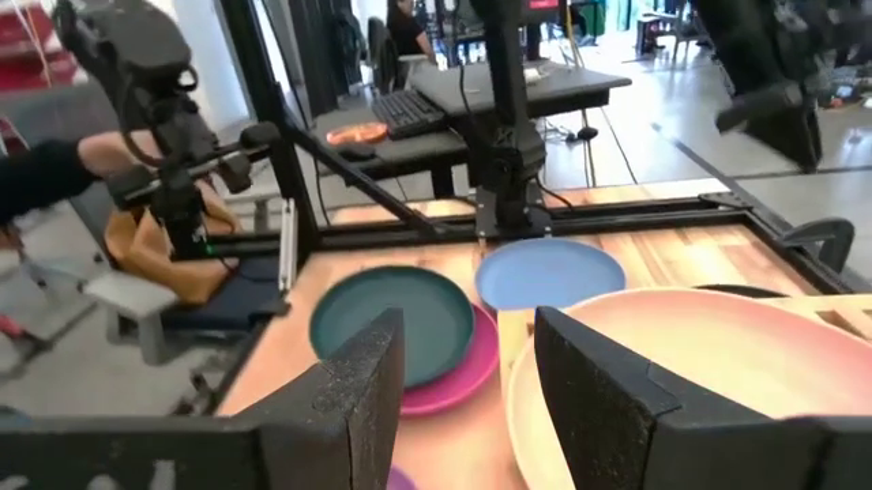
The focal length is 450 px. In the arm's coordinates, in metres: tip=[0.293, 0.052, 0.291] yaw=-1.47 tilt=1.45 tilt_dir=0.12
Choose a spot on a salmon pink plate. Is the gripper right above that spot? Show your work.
Salmon pink plate: pixel (770, 358)
Where the gripper would land: below the picture
Gap right in the picture ≈ 0.167 m
Gap up in the picture ≈ 0.103 m
Picture right, in the arm's axes = (cos(yaw), sin(yaw)) = (cos(-1.47), sin(-1.47)) = (0.101, -0.995)
Picture up, in the arm's axes = (-sin(yaw), cos(yaw)) = (0.995, 0.101)
Move = gap right * picture right + gap up * picture up = 0.167 * (0.101, -0.995) + 0.103 * (0.995, 0.101) = (0.119, -0.156) m
Goal = tip + move = (0.293, 0.052) + (0.119, -0.156) = (0.412, -0.104) m
Length of the move = sqrt(0.119^2 + (-0.156)^2) = 0.196 m
Lined up (within 0.02 m)? 0.196 >= 0.02, so no
